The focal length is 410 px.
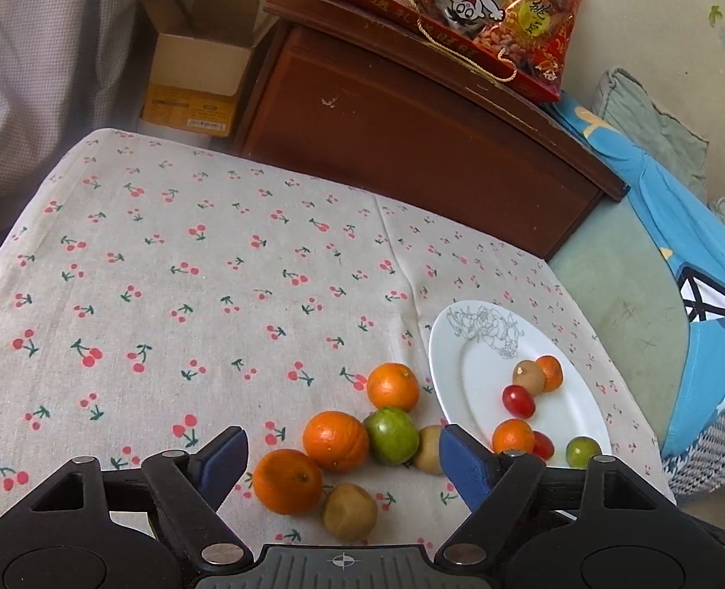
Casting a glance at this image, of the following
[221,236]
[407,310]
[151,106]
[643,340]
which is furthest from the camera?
[151,106]

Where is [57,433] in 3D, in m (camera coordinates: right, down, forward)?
(-0.138, 0.059, 0.141)

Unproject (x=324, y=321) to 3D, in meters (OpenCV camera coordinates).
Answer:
(-0.025, 0.018, 0.273)

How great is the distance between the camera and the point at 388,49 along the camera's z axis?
334 mm

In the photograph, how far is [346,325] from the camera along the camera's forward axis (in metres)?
0.28

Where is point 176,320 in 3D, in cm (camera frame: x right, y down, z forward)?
(-10.5, 1.3, 21.9)

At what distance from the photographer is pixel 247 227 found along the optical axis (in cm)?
30.5

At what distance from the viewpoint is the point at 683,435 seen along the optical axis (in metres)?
0.34

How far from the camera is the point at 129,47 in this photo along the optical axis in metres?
0.38

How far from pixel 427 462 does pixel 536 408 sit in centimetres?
14.1

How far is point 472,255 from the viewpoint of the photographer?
1.449 ft

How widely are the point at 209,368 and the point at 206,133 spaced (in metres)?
0.43

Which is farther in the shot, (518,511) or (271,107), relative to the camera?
(271,107)

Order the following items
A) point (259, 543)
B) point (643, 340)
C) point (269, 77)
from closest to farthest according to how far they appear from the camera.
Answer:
point (259, 543), point (269, 77), point (643, 340)

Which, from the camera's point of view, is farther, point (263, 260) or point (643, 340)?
point (643, 340)

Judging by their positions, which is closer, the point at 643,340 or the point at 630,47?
the point at 643,340

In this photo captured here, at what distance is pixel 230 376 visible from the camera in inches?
8.31

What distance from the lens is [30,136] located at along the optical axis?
12.56 inches

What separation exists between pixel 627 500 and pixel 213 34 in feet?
2.74

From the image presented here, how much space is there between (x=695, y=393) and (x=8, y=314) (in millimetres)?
580

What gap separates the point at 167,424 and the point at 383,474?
4.63 inches

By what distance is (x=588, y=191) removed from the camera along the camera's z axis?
0.48 meters

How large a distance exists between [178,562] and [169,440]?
13.4cm
